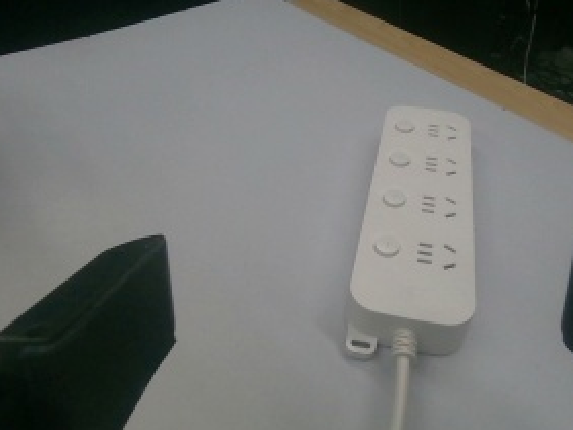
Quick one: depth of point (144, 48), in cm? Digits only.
51.7
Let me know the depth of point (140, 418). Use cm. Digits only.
22.0
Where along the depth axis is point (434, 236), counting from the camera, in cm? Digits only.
26.0
